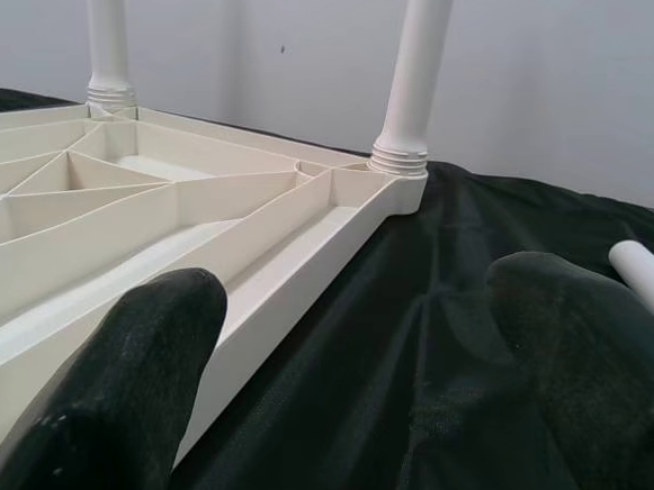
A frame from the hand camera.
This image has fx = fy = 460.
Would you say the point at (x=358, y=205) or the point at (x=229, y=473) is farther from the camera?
the point at (x=358, y=205)
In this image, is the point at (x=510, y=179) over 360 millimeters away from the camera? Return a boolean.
true
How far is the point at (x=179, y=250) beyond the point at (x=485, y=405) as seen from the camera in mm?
87 millimeters
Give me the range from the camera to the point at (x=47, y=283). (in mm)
230 millimeters
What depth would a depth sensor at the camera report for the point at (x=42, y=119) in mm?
437 millimeters
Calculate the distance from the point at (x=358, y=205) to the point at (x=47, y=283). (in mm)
242 millimeters
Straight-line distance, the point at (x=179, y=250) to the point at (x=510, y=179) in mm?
391 millimeters
